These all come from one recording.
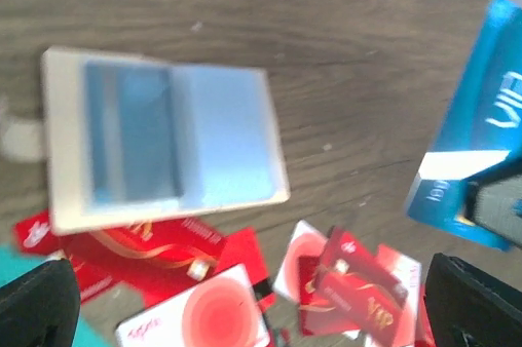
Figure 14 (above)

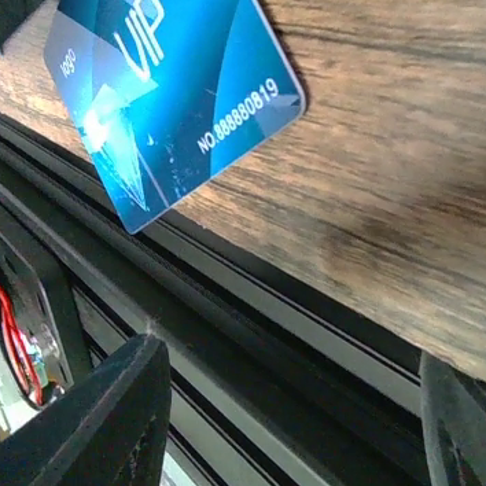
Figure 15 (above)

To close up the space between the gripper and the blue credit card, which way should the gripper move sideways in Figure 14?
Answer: right
